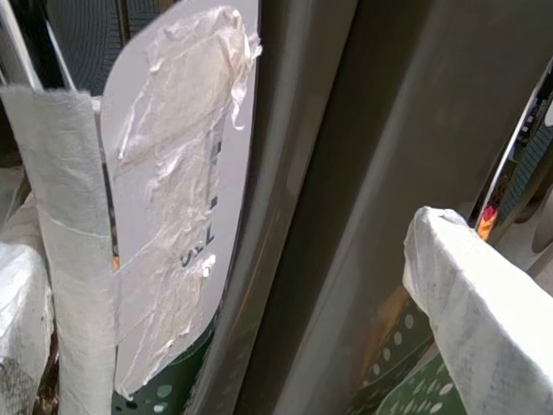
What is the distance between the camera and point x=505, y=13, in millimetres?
206
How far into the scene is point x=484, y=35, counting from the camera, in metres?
0.206
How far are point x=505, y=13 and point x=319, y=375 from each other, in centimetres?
20.0
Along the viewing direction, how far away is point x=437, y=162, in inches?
9.4
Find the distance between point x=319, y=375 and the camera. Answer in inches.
12.2
